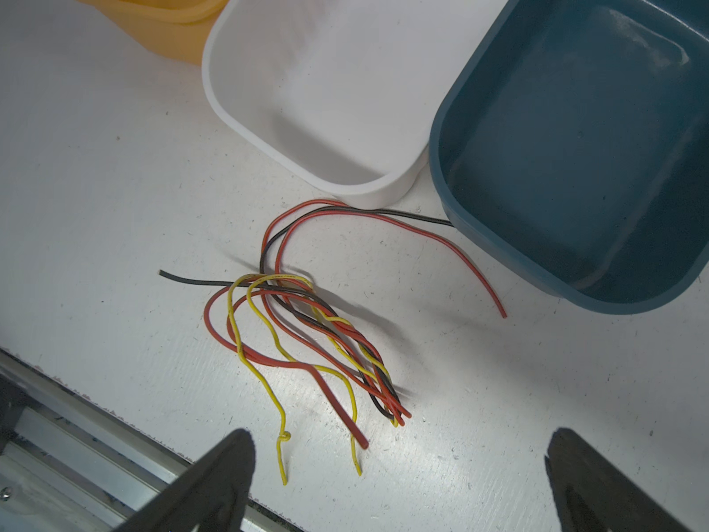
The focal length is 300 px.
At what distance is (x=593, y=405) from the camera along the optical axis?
0.589ft

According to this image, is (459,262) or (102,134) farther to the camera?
(102,134)

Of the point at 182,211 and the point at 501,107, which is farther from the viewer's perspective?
the point at 182,211

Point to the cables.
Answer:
(308, 323)

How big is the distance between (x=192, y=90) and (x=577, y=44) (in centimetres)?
35.4

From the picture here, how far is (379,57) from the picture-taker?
0.279m

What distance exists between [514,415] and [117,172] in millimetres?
414

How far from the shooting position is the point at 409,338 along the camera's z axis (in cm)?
22.7

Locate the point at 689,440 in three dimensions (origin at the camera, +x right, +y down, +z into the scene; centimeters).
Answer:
(21.1, 10.3, 15.9)

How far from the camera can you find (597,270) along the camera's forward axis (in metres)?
0.193

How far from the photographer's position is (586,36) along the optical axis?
224 millimetres

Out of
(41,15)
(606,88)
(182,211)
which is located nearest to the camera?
(606,88)

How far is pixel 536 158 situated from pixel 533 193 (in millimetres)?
27

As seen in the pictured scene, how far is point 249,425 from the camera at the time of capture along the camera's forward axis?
0.249m

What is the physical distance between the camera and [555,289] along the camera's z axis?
0.524ft

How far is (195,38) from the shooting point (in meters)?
0.272

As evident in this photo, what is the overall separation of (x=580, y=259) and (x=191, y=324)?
32.0 cm

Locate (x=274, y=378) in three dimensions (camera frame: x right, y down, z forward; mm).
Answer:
(-64, 88, 251)
